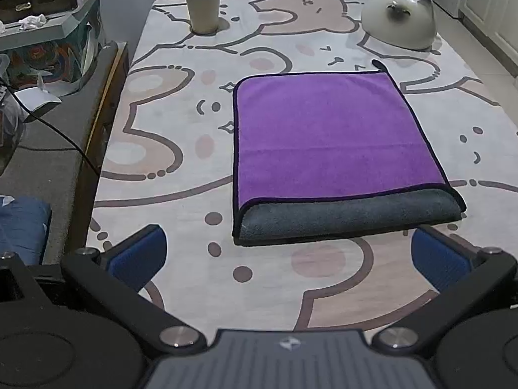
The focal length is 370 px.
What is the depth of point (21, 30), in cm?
79.0
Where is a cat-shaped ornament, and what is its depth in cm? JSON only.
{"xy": [399, 17], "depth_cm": 74.4}
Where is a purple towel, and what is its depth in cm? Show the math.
Pixel: (313, 136)
Opposite edges: (235, 146), (425, 137)
Apparent span = √((425 - 235)² + (146 - 137)²) = 190 px
Actual span ≈ 29.7 cm
Distance = focal length · actual span / apparent span = 370 · 29.7 / 190 = 57.8 cm
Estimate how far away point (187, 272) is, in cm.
39.0
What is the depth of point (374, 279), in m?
0.396
